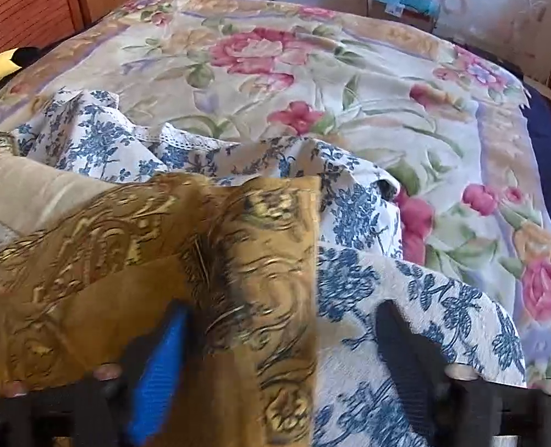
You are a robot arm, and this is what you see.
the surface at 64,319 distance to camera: 11.6 centimetres
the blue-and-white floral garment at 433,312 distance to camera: 13.2 centimetres
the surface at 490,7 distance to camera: 111.8 centimetres
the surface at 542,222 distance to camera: 50.7 centimetres
